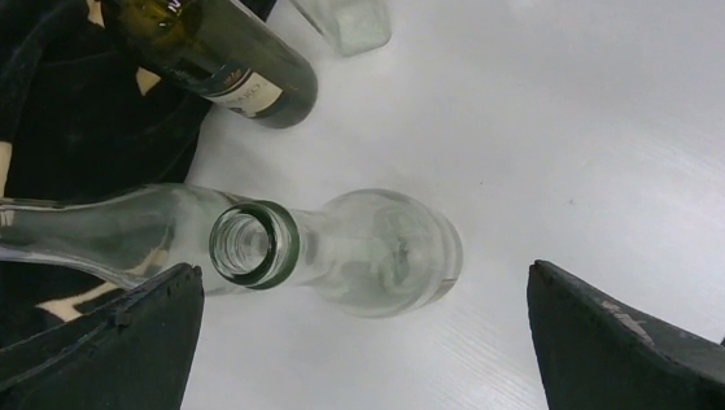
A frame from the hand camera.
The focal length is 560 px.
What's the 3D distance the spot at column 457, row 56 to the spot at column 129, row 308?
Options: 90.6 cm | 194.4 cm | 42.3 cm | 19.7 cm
42.3 cm
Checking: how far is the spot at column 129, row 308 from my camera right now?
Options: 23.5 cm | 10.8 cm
10.8 cm
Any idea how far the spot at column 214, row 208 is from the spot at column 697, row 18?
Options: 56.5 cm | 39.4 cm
39.4 cm
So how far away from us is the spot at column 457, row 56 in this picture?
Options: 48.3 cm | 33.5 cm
48.3 cm
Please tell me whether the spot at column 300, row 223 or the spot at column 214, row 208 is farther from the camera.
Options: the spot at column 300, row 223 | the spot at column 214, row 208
the spot at column 214, row 208
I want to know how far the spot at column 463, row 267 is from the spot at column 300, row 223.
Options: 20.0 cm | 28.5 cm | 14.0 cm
28.5 cm
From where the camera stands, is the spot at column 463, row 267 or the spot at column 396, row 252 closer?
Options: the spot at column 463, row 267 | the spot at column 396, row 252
the spot at column 396, row 252
